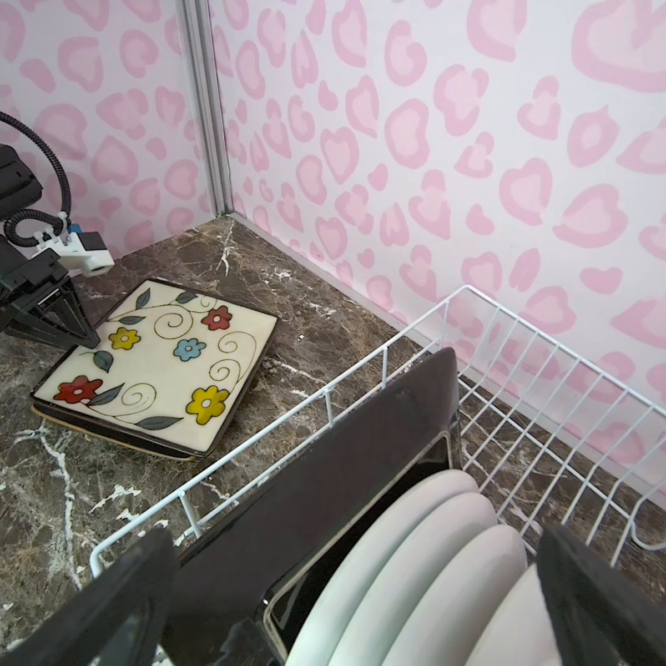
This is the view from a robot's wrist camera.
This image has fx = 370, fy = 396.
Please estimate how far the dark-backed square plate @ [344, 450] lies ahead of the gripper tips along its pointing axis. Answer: It's 0.089 metres.
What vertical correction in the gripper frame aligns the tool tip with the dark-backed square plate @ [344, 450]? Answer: Shift 0.052 metres down.
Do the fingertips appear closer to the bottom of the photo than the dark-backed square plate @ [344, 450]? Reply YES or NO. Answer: YES.
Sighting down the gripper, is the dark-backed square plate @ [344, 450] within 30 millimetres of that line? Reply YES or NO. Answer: NO
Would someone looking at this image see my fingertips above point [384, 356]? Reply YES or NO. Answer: NO.
